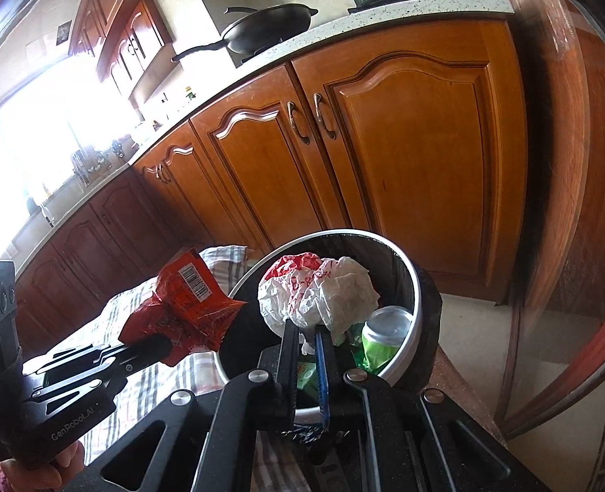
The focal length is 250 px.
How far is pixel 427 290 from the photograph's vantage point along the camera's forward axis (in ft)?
0.64

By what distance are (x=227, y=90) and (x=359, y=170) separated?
0.40 metres

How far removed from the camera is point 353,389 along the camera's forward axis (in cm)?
7.1

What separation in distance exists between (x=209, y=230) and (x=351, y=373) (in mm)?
1226

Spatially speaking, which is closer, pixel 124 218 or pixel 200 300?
pixel 200 300

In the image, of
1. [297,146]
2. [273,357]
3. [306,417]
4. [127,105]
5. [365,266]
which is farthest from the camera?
[127,105]

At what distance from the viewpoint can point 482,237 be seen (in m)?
0.47

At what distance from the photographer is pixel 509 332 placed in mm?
496

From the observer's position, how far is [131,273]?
4.396 feet

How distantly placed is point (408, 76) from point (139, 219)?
1.58 metres

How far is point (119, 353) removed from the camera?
11.8 centimetres

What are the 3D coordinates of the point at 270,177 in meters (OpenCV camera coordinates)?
(-0.095, -0.200, 0.721)

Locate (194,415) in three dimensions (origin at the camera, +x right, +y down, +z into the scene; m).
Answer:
(-0.033, 0.050, 0.058)

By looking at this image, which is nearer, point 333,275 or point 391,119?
point 333,275

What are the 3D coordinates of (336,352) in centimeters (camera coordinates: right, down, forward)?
(1.4, 4.2, 9.3)

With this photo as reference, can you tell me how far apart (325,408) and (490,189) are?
51.6cm

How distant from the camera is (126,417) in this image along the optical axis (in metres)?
0.20

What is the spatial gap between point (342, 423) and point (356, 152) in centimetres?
54.1

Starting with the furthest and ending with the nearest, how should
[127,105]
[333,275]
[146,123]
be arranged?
[127,105], [146,123], [333,275]

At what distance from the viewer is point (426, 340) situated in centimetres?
17.6

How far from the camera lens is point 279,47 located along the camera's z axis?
0.40 m

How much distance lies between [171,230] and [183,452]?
1712mm

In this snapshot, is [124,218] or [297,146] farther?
[124,218]
